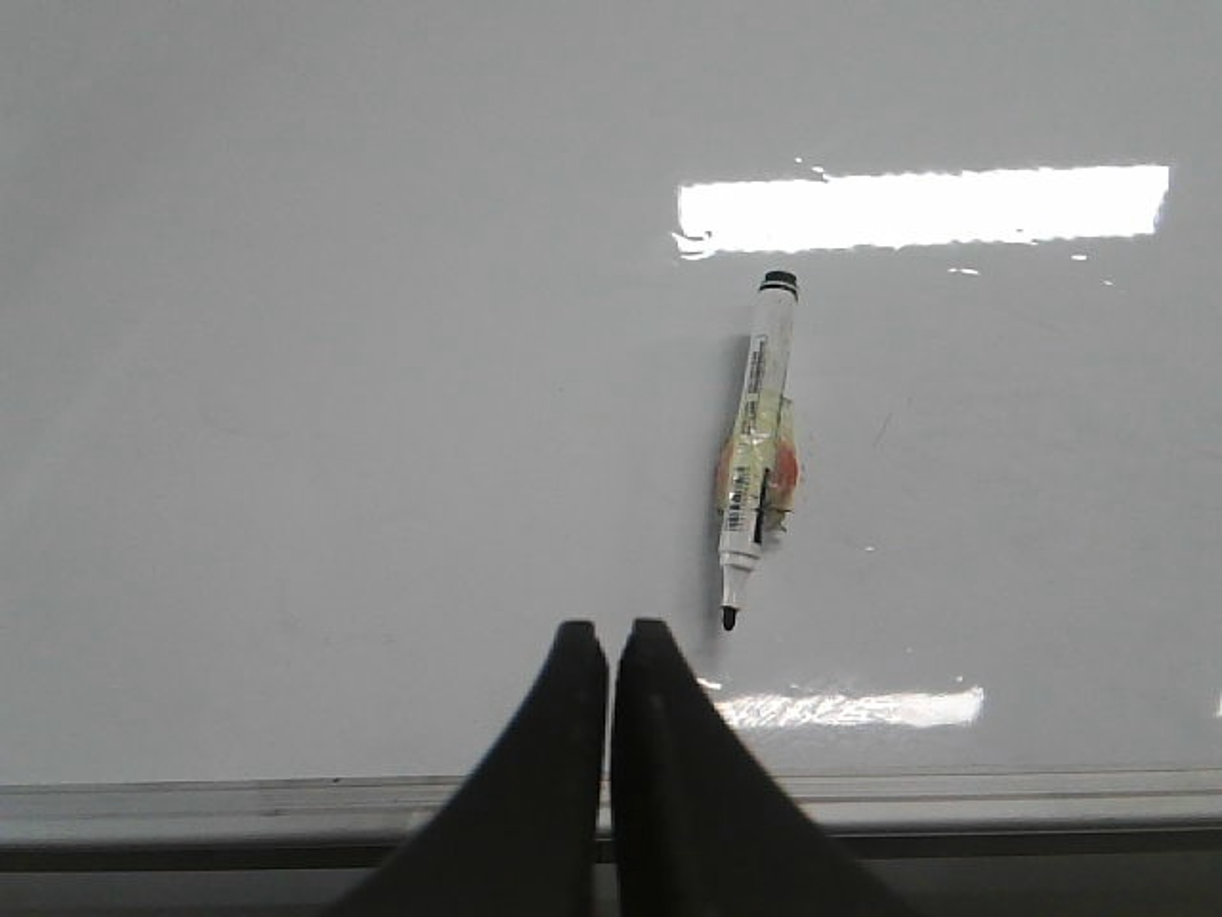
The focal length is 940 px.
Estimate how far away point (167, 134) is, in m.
0.411
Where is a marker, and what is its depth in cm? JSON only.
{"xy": [753, 447], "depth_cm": 33.8}
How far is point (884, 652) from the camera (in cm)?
33.9
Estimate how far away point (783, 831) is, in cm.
7.3
